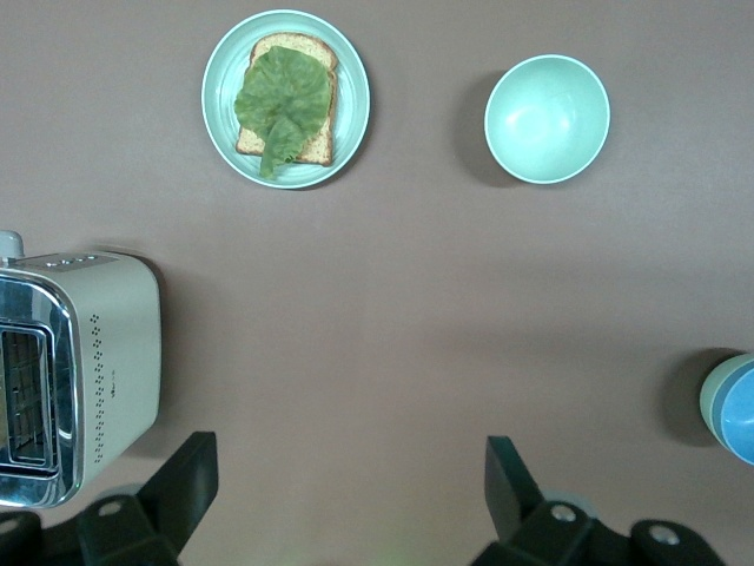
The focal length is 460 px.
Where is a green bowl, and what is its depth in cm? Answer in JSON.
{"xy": [548, 106], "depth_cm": 53.3}
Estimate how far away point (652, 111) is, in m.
0.540
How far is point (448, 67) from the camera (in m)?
0.541
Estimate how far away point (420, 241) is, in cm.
57.9
